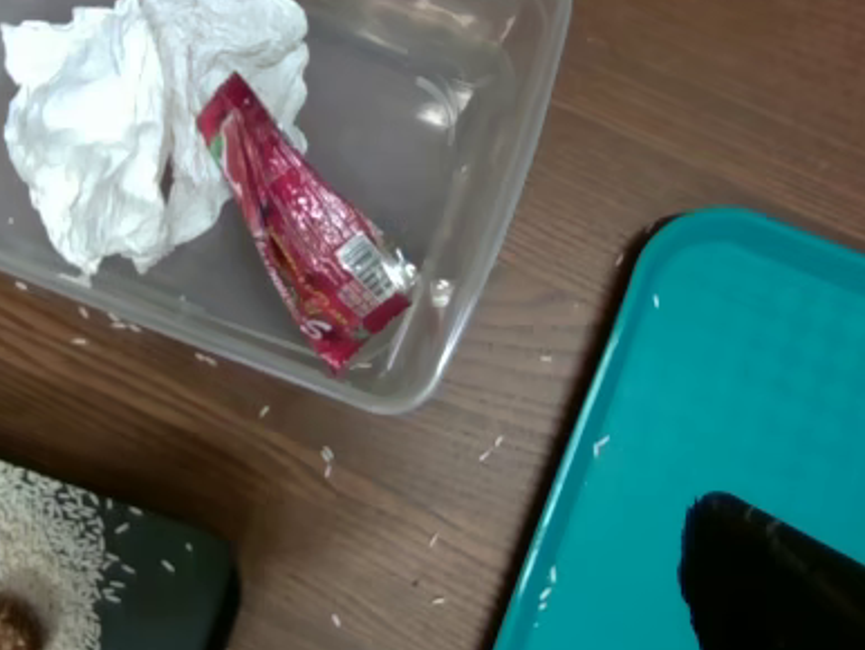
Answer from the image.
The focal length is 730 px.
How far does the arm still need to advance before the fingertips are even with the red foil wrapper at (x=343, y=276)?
Something like 23.6 cm.

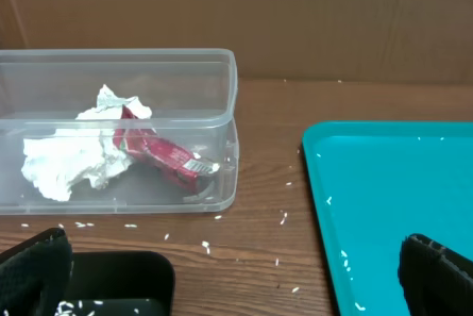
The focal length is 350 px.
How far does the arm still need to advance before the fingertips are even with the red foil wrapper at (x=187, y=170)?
Something like 19.5 cm.

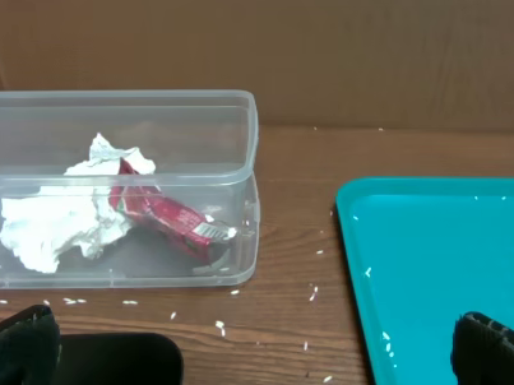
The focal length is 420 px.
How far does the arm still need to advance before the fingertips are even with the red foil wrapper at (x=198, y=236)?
Something like 19.4 cm.

